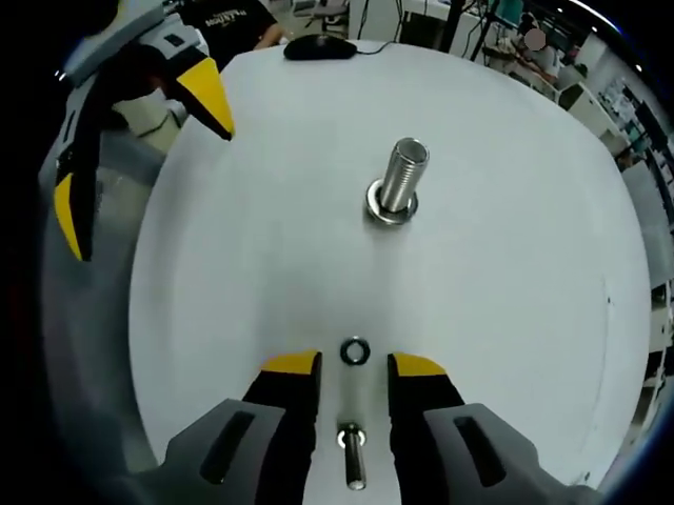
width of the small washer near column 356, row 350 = 19 mm
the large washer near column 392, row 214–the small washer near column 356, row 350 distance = 90 mm
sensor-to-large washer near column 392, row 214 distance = 141 mm
